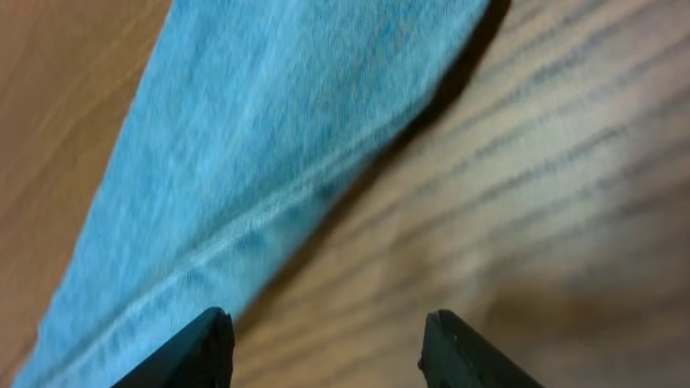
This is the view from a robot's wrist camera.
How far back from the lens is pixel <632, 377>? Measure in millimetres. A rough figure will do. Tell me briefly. Somewhere near 115mm.
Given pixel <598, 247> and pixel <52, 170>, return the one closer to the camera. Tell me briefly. Pixel <598, 247>, I think.
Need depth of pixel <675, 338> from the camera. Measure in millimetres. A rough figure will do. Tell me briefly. About 110mm.
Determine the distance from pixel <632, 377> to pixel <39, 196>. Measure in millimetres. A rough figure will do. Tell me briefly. Close to 324mm.
